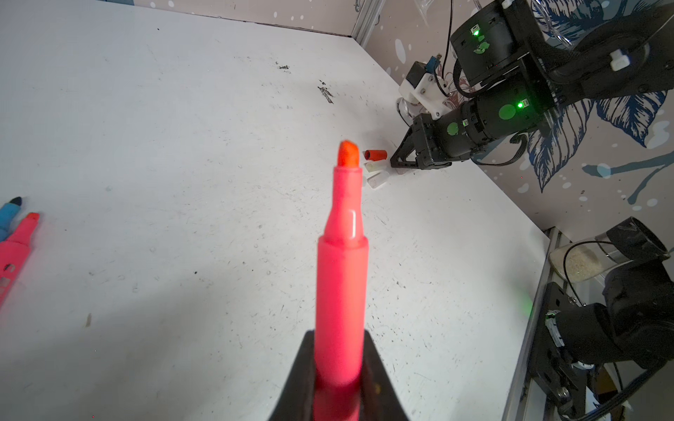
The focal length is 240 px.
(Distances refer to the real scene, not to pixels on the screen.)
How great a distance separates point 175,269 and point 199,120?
0.598 feet

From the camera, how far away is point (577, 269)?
0.42 metres

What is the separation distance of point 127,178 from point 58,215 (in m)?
0.05

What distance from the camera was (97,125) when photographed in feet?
0.79

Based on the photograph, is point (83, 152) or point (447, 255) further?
point (447, 255)

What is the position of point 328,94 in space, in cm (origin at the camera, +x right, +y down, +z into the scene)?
(-1.4, -20.1, 46.3)

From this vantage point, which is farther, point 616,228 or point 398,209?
point 616,228

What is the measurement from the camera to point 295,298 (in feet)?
0.75

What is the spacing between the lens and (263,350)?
195 mm

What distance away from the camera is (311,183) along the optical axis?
318 mm

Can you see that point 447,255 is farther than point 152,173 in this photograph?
Yes

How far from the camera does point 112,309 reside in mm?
171

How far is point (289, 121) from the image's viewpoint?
36.9cm

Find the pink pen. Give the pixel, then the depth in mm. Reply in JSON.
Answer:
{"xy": [341, 278], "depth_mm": 62}

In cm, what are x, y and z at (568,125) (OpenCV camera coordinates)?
(47.7, -15.3, 48.5)

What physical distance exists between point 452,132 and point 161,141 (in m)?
0.35

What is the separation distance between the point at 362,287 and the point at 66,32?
0.46 metres

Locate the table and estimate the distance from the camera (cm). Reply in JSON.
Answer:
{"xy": [183, 146], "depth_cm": 26.9}

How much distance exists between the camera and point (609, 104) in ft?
1.44
